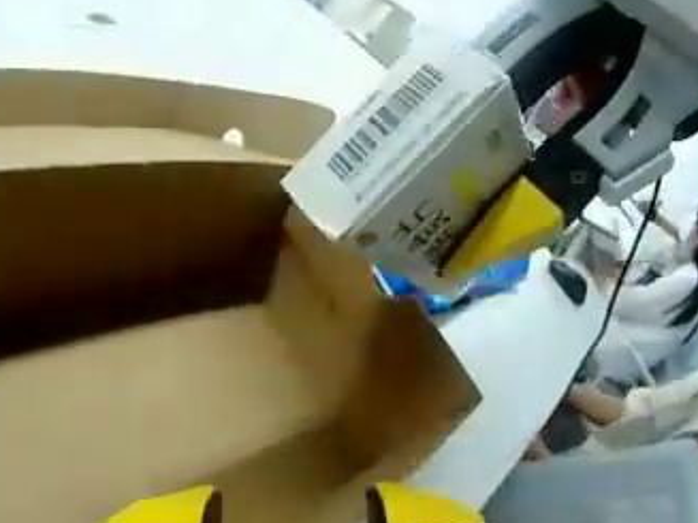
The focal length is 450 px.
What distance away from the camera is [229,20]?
0.632 meters

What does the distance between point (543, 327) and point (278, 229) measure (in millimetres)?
424

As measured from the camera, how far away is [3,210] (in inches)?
5.05

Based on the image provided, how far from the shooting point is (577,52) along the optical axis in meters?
0.152

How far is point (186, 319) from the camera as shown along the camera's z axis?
0.234m

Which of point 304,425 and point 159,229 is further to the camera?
point 304,425

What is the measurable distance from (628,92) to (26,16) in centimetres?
52.0

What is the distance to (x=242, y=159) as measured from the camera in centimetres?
21.7

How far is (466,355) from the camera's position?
15.23 inches

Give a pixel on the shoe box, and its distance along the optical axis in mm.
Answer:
(24, 400), 151 mm

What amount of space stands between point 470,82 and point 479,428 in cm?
29.8

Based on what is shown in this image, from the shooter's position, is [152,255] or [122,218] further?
[152,255]

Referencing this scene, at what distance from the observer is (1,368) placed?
15.1 cm

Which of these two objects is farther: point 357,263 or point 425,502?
point 357,263

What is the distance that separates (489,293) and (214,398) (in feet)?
1.198

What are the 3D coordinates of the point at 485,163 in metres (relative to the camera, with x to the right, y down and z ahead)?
(0.040, -0.028, 0.124)

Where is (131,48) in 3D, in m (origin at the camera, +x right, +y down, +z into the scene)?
(-0.223, -0.232, 0.399)

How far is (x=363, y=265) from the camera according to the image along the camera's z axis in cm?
22.8
